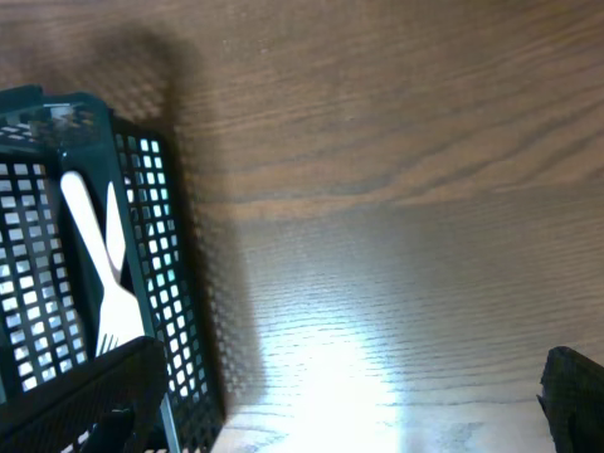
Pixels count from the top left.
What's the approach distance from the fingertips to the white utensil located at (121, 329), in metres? 0.198 metres.
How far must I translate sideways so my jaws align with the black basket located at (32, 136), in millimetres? 234 millimetres left.
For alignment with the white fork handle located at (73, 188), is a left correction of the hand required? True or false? True.
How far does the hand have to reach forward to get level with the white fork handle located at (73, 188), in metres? 0.247 metres.
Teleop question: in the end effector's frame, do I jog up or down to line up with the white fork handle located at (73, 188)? Down.
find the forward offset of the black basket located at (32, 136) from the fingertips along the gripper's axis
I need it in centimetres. 22.1 centimetres.
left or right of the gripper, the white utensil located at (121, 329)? Left.
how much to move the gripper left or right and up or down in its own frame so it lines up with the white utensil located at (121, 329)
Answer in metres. 0.193 metres left, 0.148 metres down.
